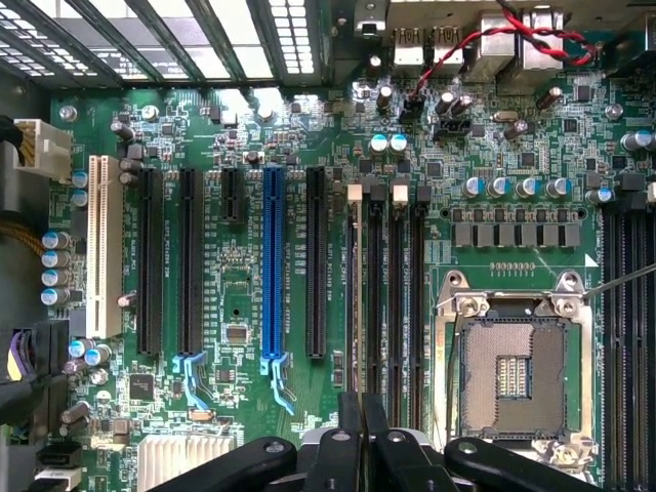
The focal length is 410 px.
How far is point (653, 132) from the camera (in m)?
0.190
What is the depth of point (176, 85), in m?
0.201
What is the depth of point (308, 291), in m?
0.197
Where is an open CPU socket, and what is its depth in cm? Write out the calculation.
Pixel: (509, 370)
Endpoints: (436, 370), (591, 371)
Size in pixels = sqrt((591 - 436)^2 + (371 - 370)^2) = 155 px
Real size: about 7.5 cm
Distance from the camera = focal length * real size / size in pixels = 410 * 7.5 / 155 = 19.8 cm
